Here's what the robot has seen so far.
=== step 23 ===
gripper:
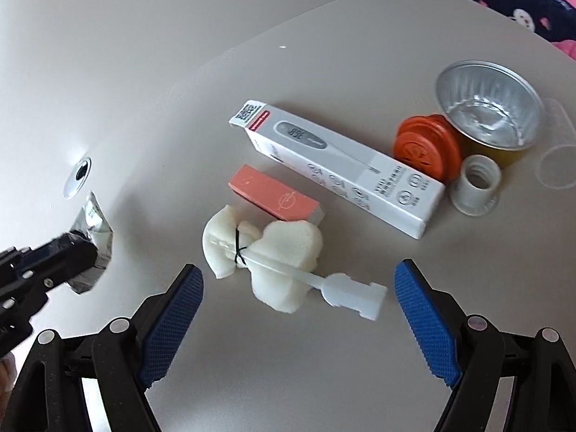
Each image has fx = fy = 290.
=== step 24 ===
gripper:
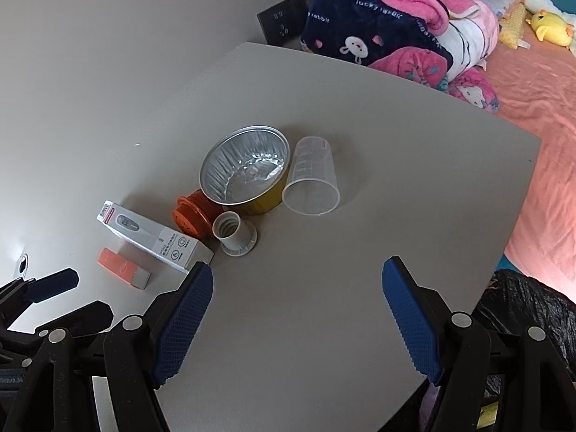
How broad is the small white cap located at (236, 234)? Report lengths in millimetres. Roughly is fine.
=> 38 millimetres.
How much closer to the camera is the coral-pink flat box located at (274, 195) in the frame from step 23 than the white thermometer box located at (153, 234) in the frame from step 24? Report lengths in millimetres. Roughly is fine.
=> 49 millimetres.
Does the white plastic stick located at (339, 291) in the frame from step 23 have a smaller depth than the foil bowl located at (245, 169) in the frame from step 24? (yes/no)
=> Yes.
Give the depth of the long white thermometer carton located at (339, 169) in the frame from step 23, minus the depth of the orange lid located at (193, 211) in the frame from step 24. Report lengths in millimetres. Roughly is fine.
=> -52 millimetres.
